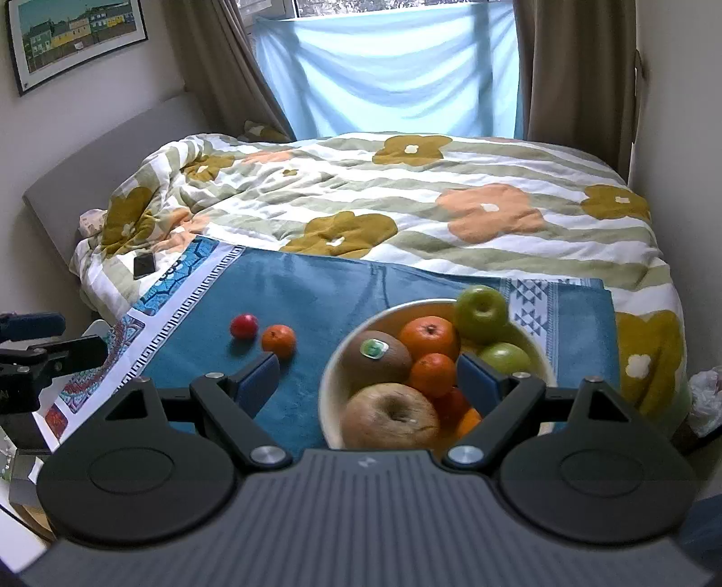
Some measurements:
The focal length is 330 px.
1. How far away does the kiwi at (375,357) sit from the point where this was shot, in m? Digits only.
0.265
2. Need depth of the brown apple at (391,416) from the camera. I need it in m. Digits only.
0.221
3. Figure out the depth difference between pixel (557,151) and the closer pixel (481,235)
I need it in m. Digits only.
0.261
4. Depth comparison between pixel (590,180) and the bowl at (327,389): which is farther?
pixel (590,180)
